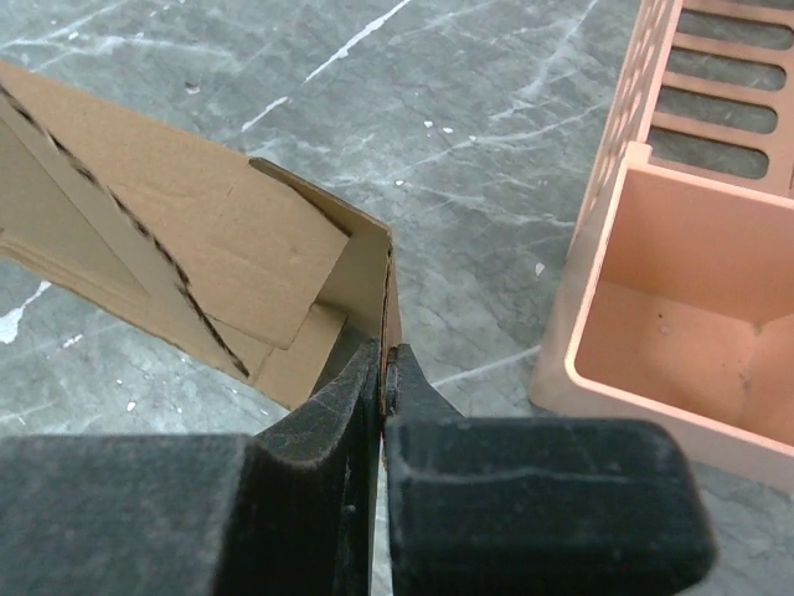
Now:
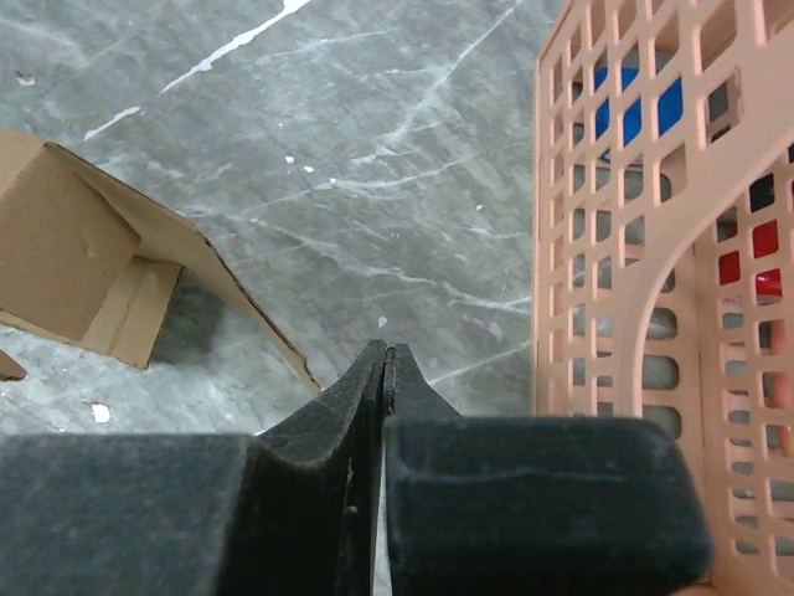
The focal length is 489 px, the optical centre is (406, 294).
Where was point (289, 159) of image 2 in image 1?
[428, 124]
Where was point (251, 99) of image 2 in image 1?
[386, 76]
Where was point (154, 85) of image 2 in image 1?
[298, 76]
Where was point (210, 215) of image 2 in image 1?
[357, 183]
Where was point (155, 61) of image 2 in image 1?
[298, 56]
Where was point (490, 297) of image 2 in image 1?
hidden
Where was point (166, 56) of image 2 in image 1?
[308, 51]
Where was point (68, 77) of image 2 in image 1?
[226, 81]
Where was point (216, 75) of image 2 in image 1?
[353, 59]
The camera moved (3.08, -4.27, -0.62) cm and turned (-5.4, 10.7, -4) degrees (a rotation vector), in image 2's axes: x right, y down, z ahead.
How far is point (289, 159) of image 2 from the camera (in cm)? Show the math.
Same point in image 1: (428, 124)
Lens distortion: small
Corrected for the turn = (428, 124) rotated by (5.4, -10.7, 4) degrees = (349, 68)
Shift in y = 68 - 159 = -91 px
Pixels from centre = 68 - 294 = -226 px
Depth = (focal length × move down - pixels from centre × move ahead) / shift = (489 × (-4.27) - (-226) × (-0.62)) / (-91) = (-2088.03 - 140.12) / (-91) = -2228.15 / (-91) = 24.5 cm
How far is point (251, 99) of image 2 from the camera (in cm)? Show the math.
Same point in image 1: (386, 76)
Lens distortion: small
Corrected for the turn = (386, 76) rotated by (5.4, -10.7, 4) degrees = (308, 8)
Shift in y = 8 - 99 = -91 px
Pixels from centre = 8 - 294 = -286 px
Depth = (focal length × move down - pixels from centre × move ahead) / shift = (489 × (-4.27) - (-286) × (-0.62)) / (-91) = (-2088.03 - 177.32) / (-91) = -2265.35 / (-91) = 24.9 cm
